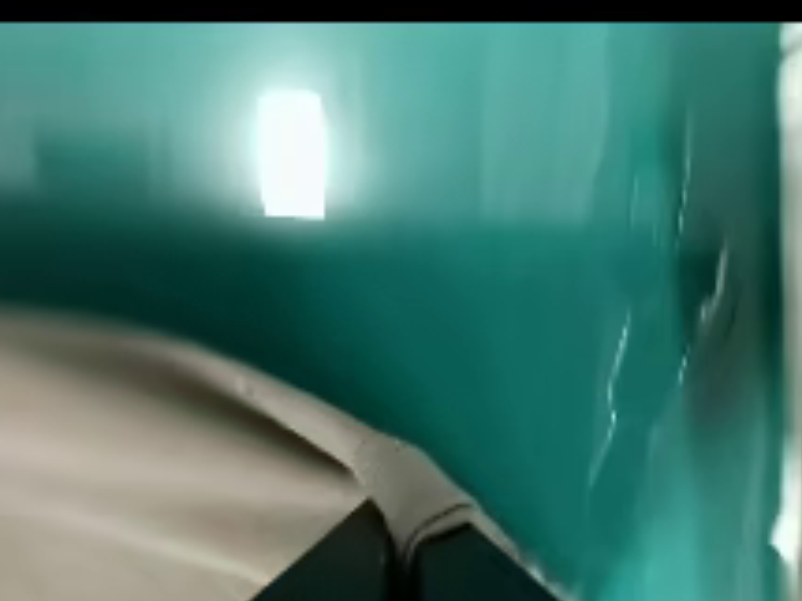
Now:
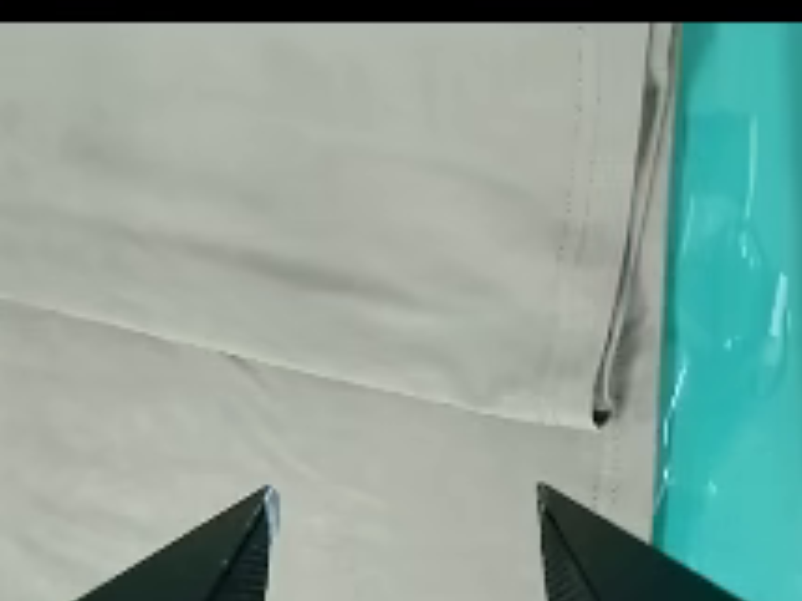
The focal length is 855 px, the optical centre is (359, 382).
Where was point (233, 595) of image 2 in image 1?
on the gripper
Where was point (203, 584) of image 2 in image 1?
on the gripper
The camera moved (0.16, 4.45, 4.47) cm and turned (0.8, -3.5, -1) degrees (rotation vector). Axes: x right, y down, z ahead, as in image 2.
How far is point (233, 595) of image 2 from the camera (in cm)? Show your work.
In image 1: it moves with the camera, so can't triangulate
Estimated depth ≈ 13.9 cm
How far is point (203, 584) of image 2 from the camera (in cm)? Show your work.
In image 1: it moves with the camera, so can't triangulate
Estimated depth ≈ 12.6 cm
